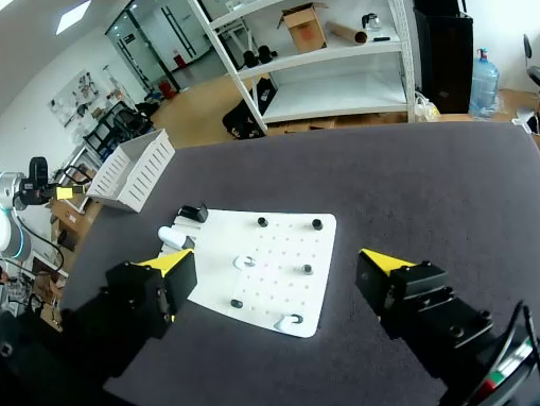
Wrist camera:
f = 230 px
1. does the point at [365, 144] exceed 10 centimeters in distance from the camera
A) No
B) Yes
B
2. What's the distance from my viewpoint to the point at [108, 84]?
A) 325.6 centimeters
B) 659.2 centimeters
A
3. Compute the depth of the point at [313, 361] in camera coordinates.
A) 148.8 centimeters
B) 19.9 centimeters
C) 38.9 centimeters
D) 76.1 centimeters
B
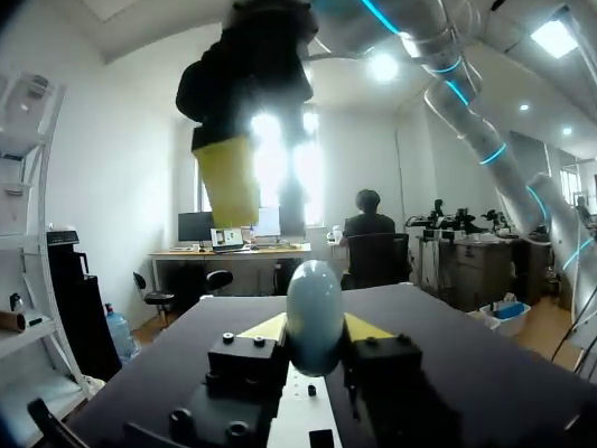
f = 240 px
4. does the point at [138, 313] exceed 400 centimeters in distance from the camera
A) No
B) Yes
A
5. What's the distance from my viewpoint to the point at [215, 332]?
A) 13.0 centimeters
B) 6.9 centimeters
C) 45.7 centimeters
D) 24.4 centimeters
C
6. Compute the depth of the point at [143, 311] in camera coordinates.
A) 50.6 centimeters
B) 100.2 centimeters
C) 393.2 centimeters
D) 198.5 centimeters
D
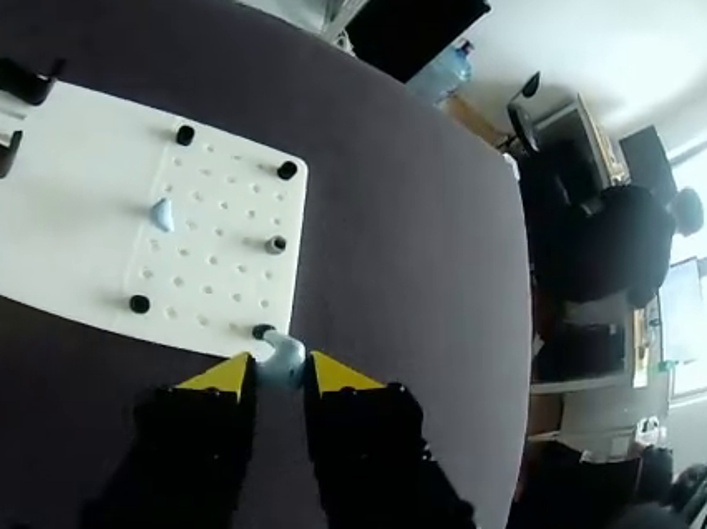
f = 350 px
7. does the point at [576, 108] exceed 400 centimeters in distance from the camera
A) No
B) Yes
A
8. What's the distance from my viewpoint to the point at [241, 239]?
A) 72.4 centimeters
B) 22.9 centimeters
C) 40.7 centimeters
B
9. Compute the depth of the point at [73, 214] in camera coordinates.
A) 24.2 centimeters
B) 16.2 centimeters
B
